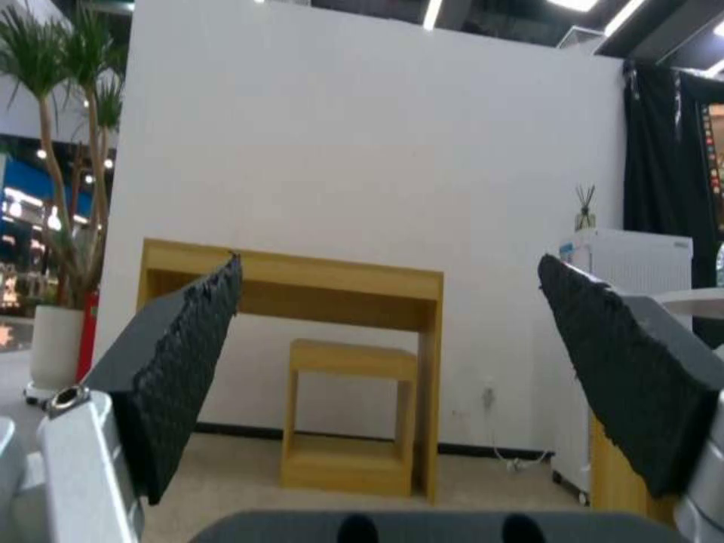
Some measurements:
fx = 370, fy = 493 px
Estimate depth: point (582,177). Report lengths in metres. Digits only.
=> 2.38
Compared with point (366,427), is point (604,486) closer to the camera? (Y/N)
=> Y
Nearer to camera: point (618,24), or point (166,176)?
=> point (166,176)
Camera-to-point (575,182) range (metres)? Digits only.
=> 2.37
